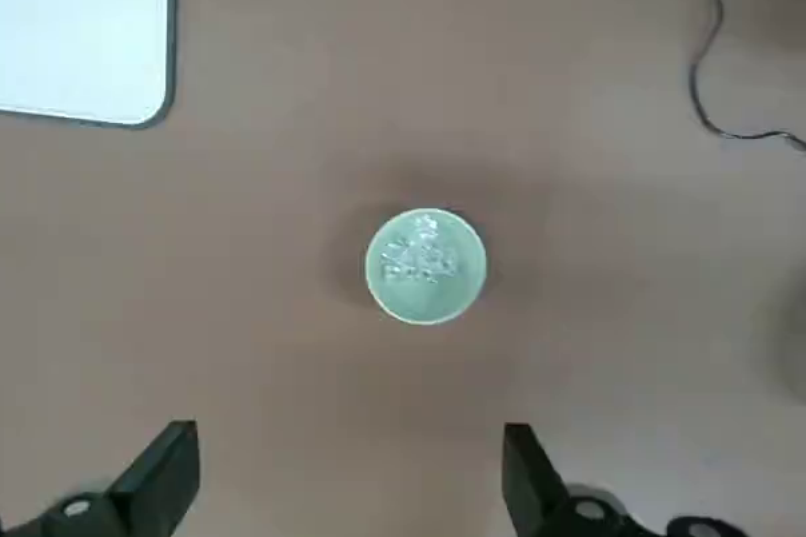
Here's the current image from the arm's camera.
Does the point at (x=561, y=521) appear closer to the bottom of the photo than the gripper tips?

yes

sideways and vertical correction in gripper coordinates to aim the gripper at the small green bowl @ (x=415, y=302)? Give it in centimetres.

right by 3.9 centimetres and down by 4.2 centimetres

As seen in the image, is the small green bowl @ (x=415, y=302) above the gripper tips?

yes

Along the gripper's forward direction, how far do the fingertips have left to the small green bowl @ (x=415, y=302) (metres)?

about 0.404 metres

